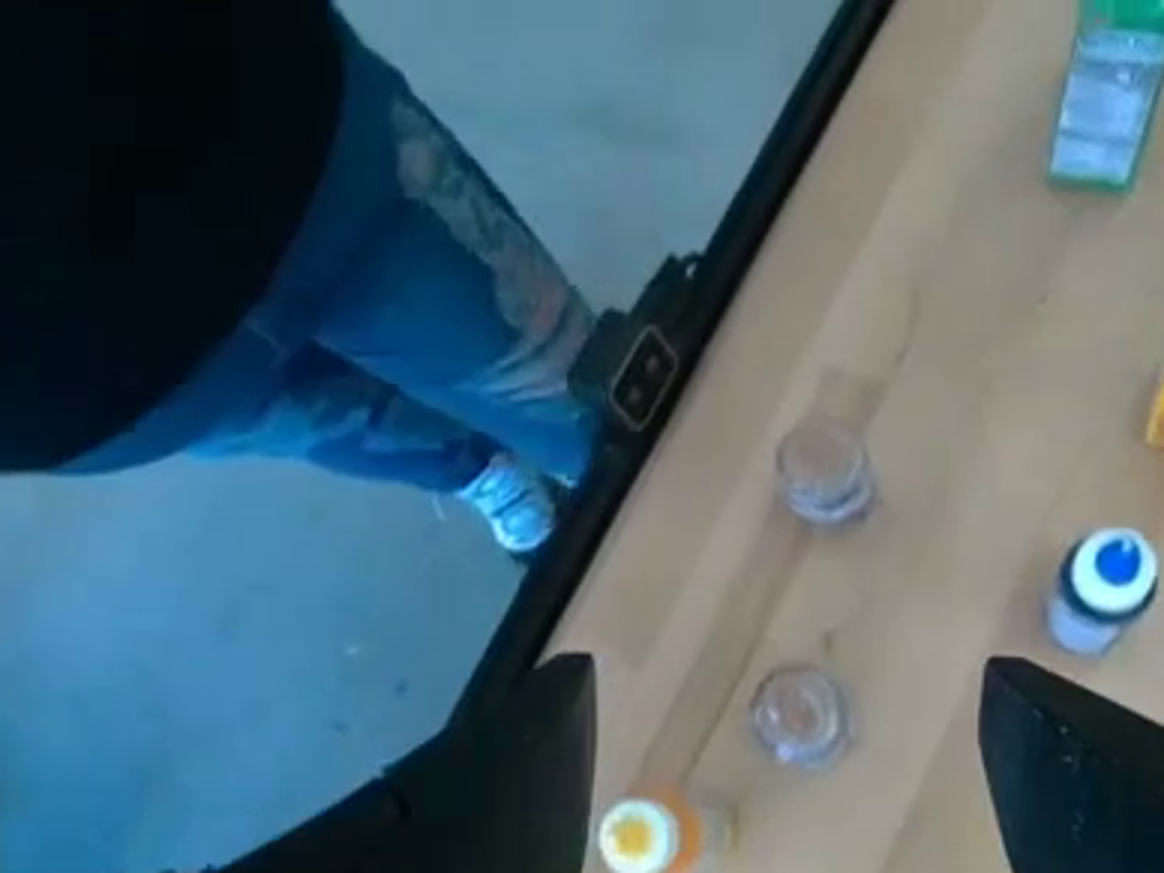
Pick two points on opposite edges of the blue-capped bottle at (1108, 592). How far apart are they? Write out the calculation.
Actual span ≈ 3.2 cm
Endpoints: (1057, 576), (1148, 606)
Span in pixels = √((1148 - 1057)² + (606 - 576)²) = 96 px
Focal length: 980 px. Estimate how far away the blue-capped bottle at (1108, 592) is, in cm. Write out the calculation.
Depth = focal length · actual span / span in pixels = 980 · 3.2 / 96 = 32.7 cm
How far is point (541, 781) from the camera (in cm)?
8.1
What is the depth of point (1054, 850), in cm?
8.8
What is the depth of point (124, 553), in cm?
160.4
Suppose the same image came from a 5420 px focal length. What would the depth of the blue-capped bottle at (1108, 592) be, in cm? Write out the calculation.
Depth = focal length · actual span / span in pixels = 5420 · 3.2 / 96 = 180.7 cm
